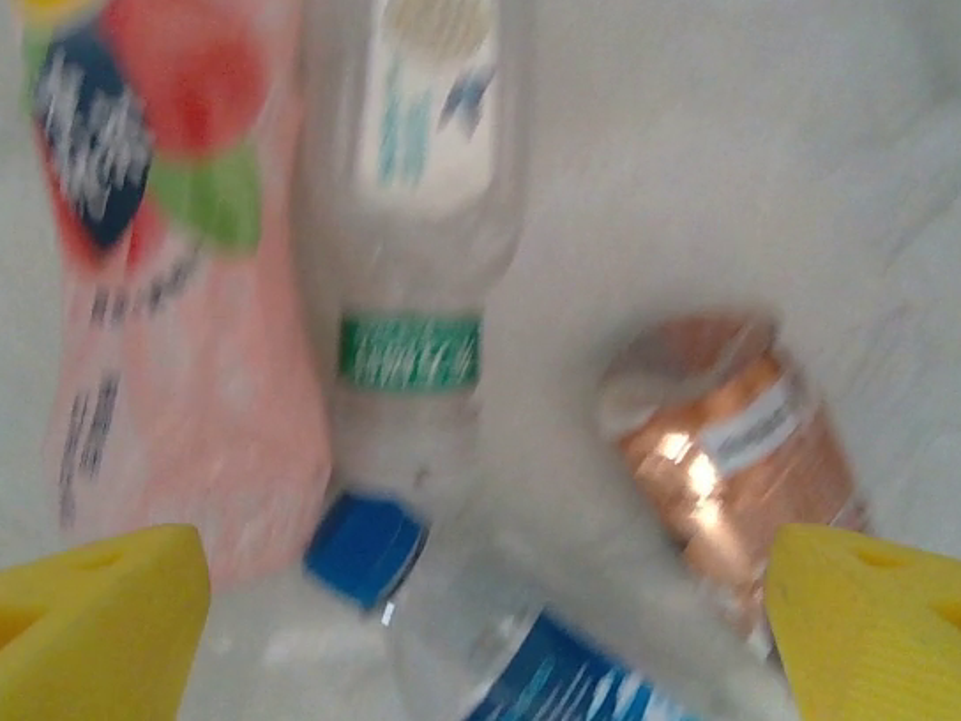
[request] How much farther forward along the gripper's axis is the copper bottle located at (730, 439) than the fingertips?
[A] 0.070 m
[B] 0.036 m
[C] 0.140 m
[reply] A
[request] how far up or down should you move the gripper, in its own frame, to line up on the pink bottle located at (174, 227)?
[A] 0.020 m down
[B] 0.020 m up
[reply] B
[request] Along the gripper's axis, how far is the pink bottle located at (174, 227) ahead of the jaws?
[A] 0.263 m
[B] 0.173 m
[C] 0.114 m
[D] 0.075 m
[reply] D
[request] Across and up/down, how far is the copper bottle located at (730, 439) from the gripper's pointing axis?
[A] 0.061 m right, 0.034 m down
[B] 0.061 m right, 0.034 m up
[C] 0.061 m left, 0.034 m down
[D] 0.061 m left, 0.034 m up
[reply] A
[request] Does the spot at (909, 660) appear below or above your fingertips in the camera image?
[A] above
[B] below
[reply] B
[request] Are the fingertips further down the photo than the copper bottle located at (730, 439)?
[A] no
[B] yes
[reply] B
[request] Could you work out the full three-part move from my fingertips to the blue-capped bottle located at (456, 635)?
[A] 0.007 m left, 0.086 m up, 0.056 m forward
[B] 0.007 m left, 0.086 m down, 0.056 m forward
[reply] B
